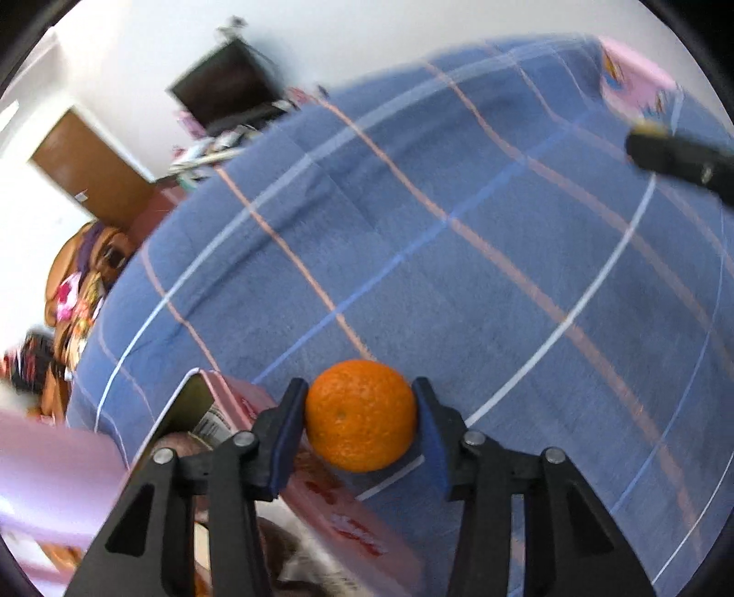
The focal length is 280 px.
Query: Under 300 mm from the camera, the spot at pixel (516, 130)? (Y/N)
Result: Y
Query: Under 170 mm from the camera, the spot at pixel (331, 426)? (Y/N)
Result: Y
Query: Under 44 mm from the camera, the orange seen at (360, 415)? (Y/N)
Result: N
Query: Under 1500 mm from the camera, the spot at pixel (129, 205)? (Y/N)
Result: N
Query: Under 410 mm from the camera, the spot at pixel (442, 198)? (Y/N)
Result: Y
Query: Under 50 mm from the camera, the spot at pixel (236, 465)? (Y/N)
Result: N
